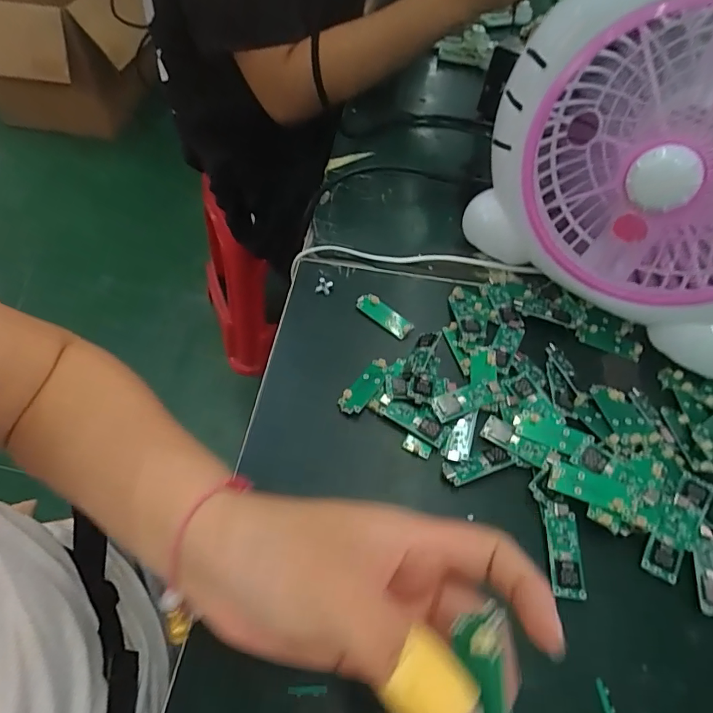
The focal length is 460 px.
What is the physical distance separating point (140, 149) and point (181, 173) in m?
0.198

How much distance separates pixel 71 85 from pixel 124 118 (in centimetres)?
22.9

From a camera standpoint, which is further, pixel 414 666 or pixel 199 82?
pixel 199 82

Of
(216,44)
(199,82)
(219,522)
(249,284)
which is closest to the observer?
(219,522)

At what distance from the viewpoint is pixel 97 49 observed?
1.519m

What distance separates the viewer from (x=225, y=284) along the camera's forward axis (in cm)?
111.3

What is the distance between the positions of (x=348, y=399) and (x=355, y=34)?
45.2cm

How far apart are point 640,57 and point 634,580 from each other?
35.9 centimetres

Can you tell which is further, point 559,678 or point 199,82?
point 199,82

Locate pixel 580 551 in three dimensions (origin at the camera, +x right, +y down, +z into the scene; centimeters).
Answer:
(13.2, 11.6, 27.3)

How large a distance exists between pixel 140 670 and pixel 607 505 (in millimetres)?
317

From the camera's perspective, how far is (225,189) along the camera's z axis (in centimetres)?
82.0

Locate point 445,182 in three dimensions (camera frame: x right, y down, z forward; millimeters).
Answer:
(89, -175, 464)

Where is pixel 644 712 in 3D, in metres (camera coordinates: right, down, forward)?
(0.146, 0.181, 0.234)

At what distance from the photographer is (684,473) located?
0.984 feet

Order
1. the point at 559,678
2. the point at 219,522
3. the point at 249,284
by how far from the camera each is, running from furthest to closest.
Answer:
the point at 249,284, the point at 559,678, the point at 219,522

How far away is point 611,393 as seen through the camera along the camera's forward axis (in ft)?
1.096

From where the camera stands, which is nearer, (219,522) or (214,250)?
(219,522)

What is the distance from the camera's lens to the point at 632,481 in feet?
0.935

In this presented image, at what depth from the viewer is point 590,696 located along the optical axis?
23.7 cm

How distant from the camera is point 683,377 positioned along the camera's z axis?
1.147 feet

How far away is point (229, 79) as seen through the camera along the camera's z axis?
622 mm

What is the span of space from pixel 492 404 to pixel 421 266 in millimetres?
147
